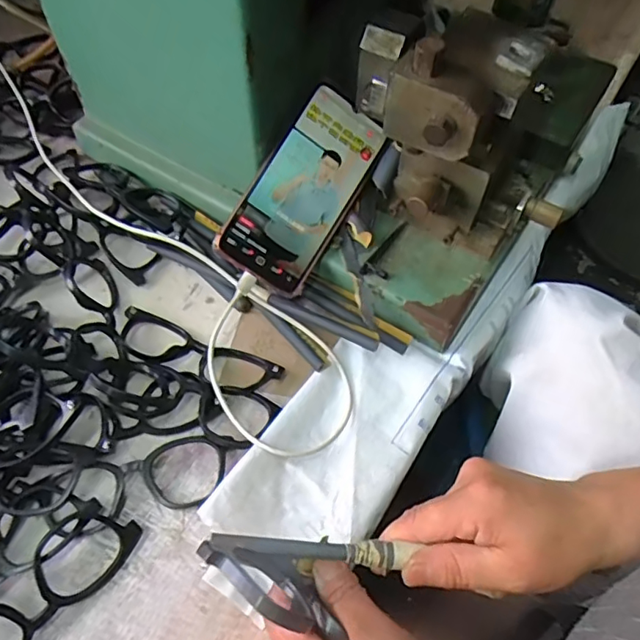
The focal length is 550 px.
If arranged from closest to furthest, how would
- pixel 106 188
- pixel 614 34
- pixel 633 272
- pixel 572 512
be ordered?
1. pixel 572 512
2. pixel 106 188
3. pixel 614 34
4. pixel 633 272

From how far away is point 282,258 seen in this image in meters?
0.443

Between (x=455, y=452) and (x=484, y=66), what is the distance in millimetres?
661

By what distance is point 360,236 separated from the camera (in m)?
0.451

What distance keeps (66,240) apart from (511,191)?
38.9 cm

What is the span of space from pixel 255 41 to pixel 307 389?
247 mm

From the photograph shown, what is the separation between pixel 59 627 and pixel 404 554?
0.224 m

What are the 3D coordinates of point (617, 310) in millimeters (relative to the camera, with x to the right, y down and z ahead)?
(239, -8, 442)

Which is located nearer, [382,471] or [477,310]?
[382,471]

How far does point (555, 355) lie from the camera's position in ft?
1.420

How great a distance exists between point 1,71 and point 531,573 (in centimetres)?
67.4

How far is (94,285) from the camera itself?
484 mm

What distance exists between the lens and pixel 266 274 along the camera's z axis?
44.1cm

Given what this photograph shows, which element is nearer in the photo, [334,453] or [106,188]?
[334,453]

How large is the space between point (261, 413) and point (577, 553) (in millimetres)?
234

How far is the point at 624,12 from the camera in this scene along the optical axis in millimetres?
783

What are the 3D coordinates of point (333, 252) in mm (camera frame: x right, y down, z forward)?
(11, -56, 456)

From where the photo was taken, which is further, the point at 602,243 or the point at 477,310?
the point at 602,243

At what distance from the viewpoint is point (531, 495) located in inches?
11.21

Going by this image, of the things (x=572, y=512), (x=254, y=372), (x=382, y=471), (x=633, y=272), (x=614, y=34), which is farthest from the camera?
(x=633, y=272)

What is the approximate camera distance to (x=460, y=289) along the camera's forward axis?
0.441 meters

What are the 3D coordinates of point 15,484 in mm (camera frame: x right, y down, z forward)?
(-205, 110, 370)

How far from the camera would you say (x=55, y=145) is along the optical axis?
581 millimetres
